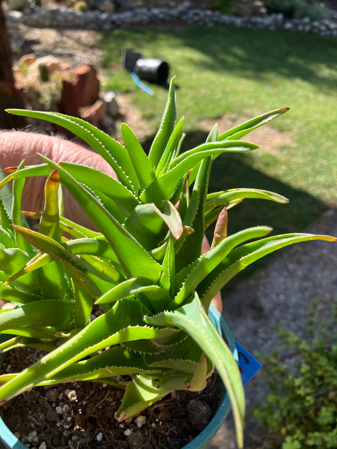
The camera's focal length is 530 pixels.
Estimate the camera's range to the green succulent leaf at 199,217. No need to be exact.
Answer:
28 cm
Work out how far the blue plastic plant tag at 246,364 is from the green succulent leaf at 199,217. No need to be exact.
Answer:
11 cm
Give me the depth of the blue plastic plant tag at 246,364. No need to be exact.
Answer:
33 cm
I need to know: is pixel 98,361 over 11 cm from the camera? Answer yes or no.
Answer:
Yes
